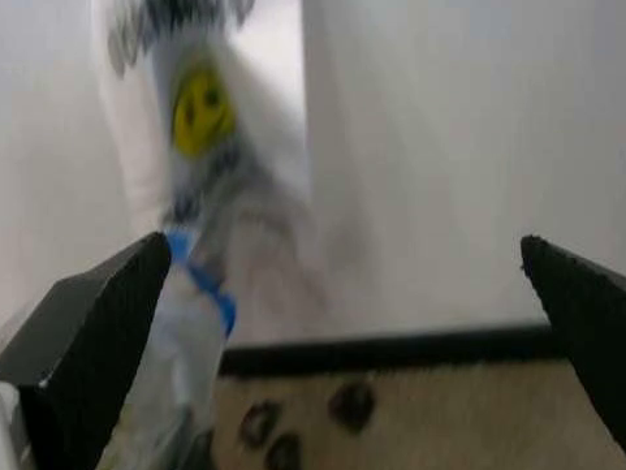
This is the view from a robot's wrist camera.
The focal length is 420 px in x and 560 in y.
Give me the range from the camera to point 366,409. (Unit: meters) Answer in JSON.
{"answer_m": 0.591}
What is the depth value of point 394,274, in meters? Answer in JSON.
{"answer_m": 0.547}
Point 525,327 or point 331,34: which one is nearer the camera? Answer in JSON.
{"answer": "point 331,34"}
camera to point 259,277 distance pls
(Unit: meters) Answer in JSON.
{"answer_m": 0.572}
